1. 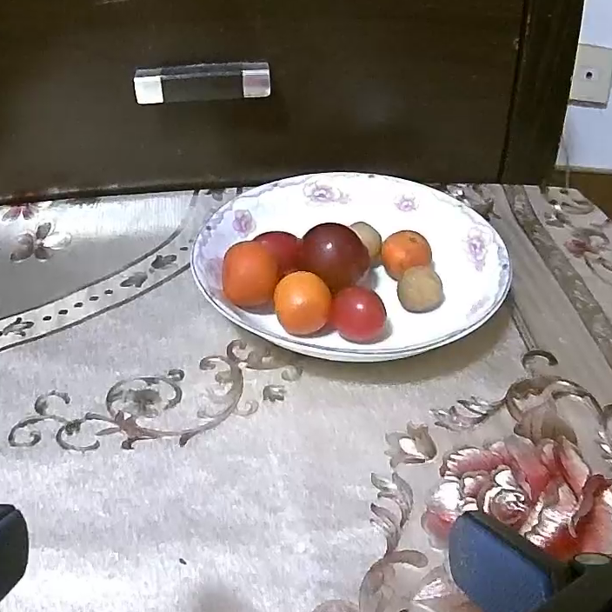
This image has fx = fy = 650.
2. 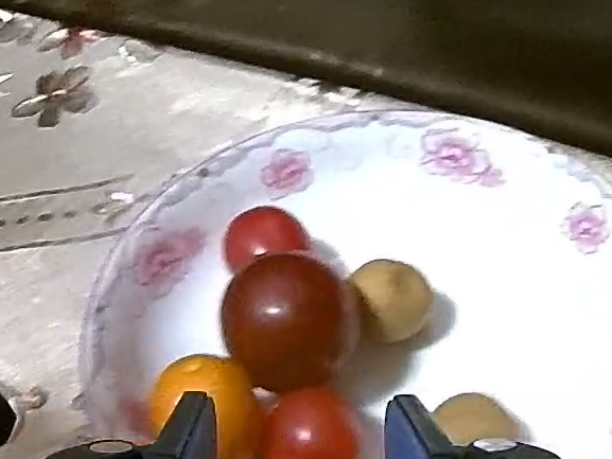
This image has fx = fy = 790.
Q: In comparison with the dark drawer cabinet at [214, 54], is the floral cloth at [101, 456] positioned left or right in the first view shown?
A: left
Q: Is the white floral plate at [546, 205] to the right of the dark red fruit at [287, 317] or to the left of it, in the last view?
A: right
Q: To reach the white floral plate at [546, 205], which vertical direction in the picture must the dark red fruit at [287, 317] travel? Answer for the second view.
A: up
